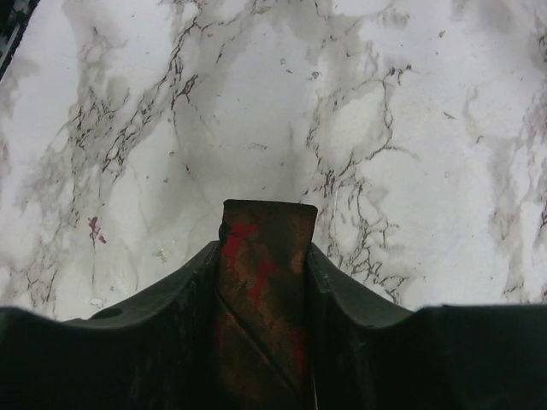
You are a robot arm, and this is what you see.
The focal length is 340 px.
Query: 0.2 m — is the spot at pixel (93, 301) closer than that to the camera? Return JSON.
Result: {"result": true}
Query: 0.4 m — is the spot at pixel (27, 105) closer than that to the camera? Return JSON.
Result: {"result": true}
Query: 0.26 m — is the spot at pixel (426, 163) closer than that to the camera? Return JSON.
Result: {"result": true}
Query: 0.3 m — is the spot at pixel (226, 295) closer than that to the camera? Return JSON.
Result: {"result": true}
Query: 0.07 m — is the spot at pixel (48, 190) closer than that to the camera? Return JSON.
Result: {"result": false}
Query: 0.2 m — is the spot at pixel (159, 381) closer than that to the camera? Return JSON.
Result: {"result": true}
